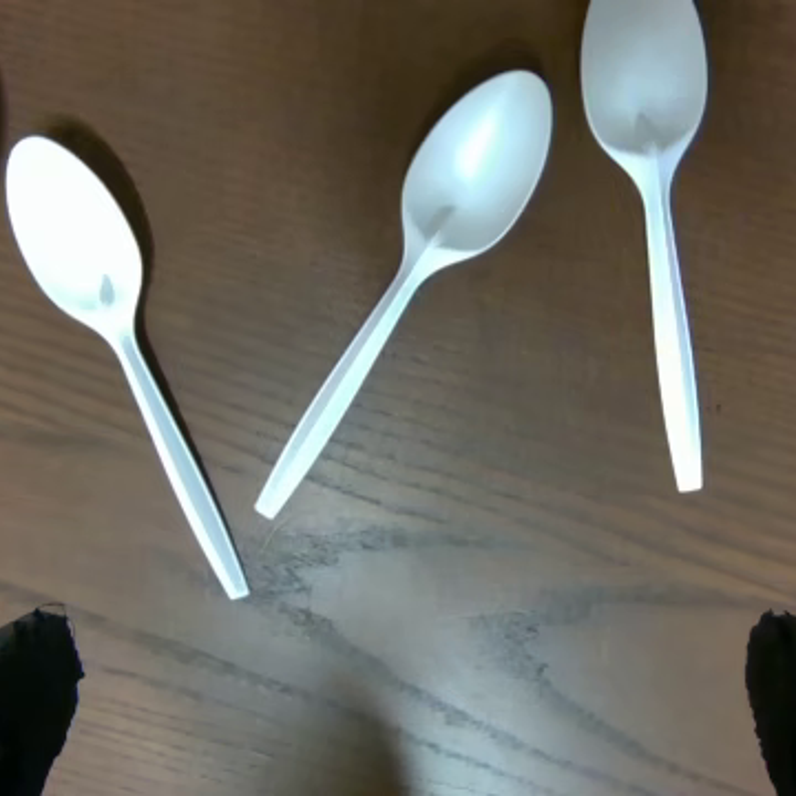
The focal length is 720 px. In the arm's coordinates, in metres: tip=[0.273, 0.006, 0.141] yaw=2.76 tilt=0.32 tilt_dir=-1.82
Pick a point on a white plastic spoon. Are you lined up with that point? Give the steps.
White plastic spoon: pixel (478, 162)
Spot straight below the gripper: (419, 436)
Error right in the picture ≈ 0.017 m
Error up in the picture ≈ 0.089 m
Picture right, in the arm's axes = (cos(yaw), sin(yaw)) = (cos(2.76), sin(2.76)) = (-0.928, 0.372)
Picture up, in the arm's axes = (-sin(yaw), cos(yaw)) = (-0.372, -0.928)
Move = error right * picture right + error up * picture up = 0.017 * (-0.928, 0.372) + 0.089 * (-0.372, -0.928) = (-0.049, -0.076) m
New position = tip + move = (0.273, 0.006) + (-0.049, -0.076) = (0.224, -0.070) m
Distance to move = sqrt((-0.049)^2 + (-0.076)^2) = 0.090 m
Lined up (within 0.02 m)? 0.090 >= 0.02, so no
